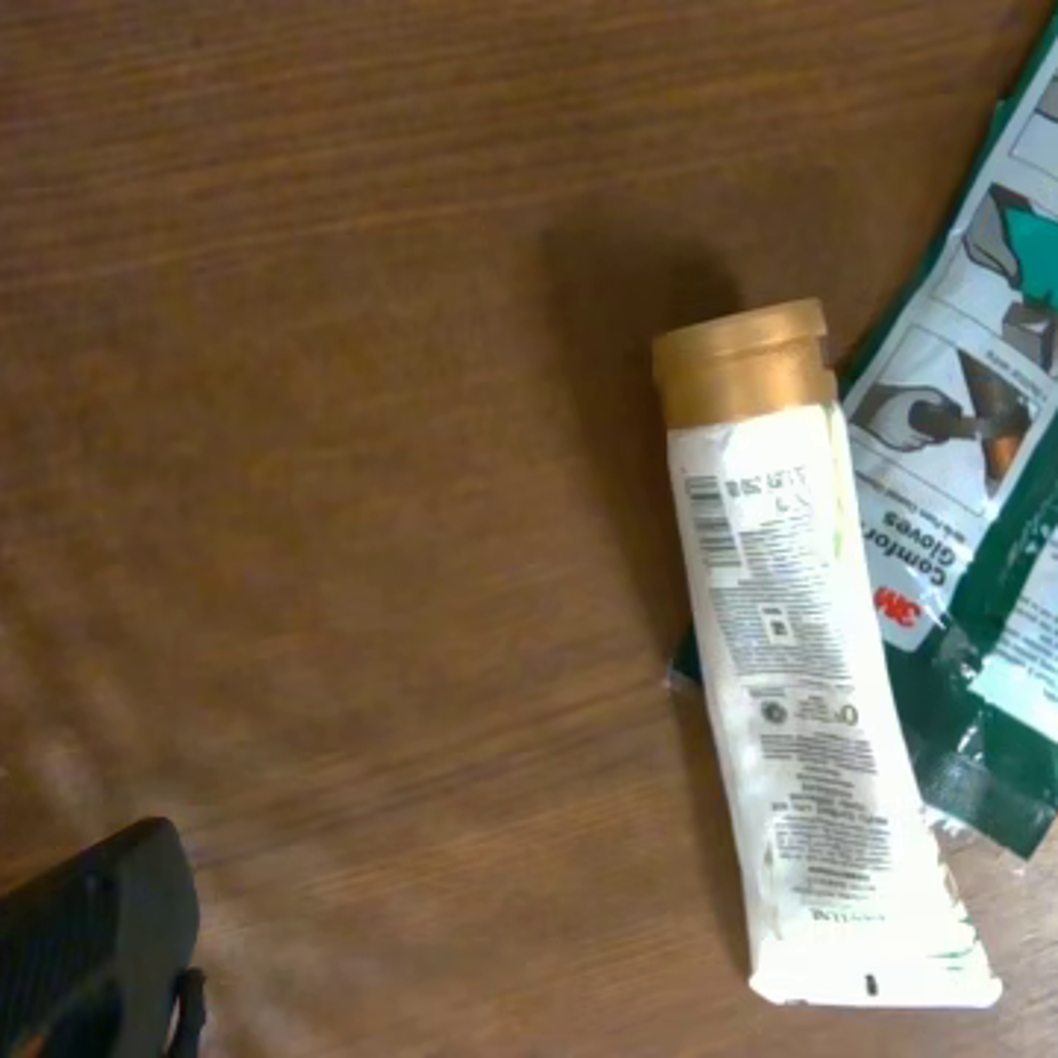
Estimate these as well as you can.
The real-world length of the gold cap comes to approximately 4.3 cm.
In this image, the depth of the gold cap is roughly 24.0 cm.
From the image, the width of the gold cap is estimated at 2.6 cm.
